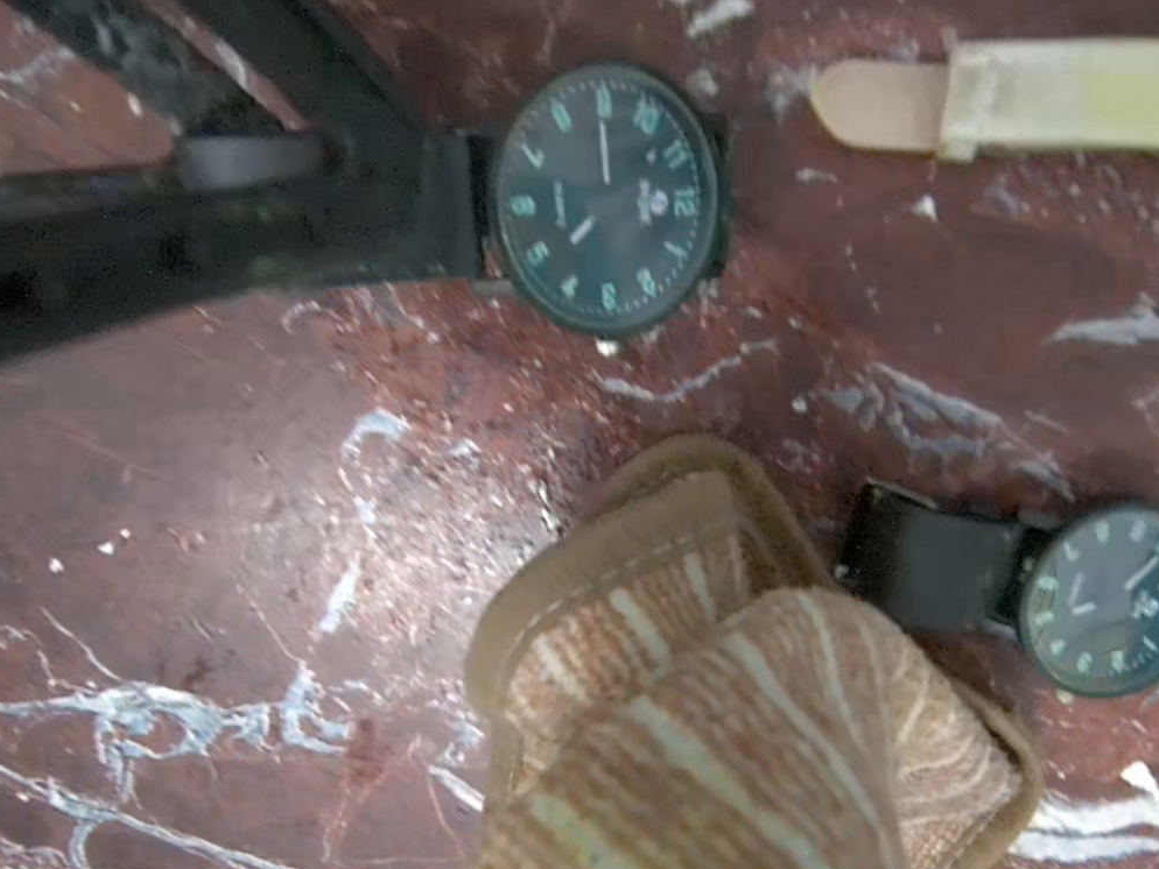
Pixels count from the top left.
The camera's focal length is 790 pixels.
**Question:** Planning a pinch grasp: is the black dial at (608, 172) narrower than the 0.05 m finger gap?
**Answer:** yes

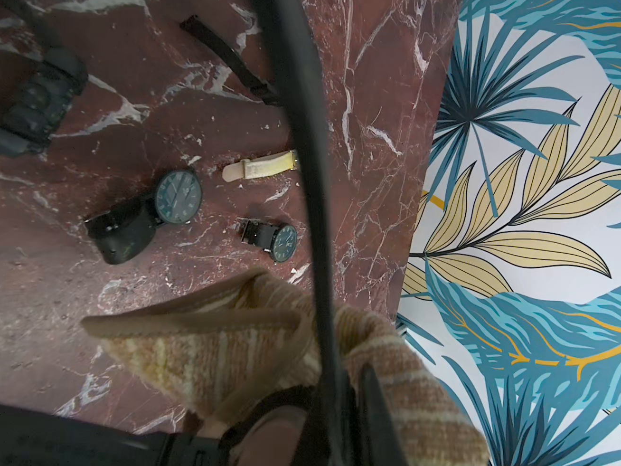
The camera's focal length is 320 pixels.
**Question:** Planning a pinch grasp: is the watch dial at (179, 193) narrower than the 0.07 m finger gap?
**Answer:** yes

